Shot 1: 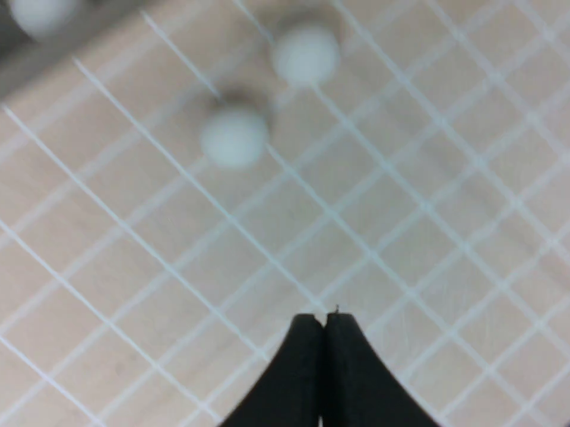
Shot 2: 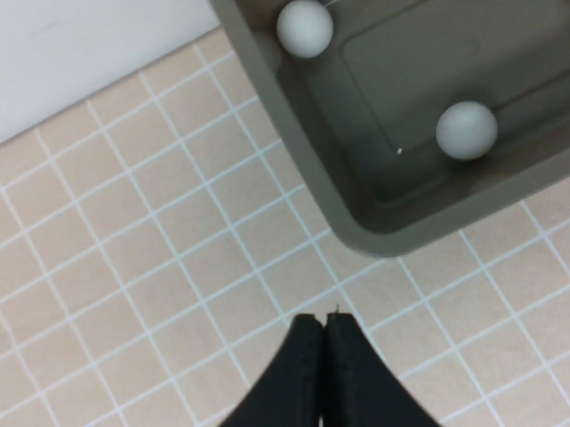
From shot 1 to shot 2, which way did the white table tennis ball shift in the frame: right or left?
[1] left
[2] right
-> [2] right
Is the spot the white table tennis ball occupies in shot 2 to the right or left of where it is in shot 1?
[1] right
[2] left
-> [1] right
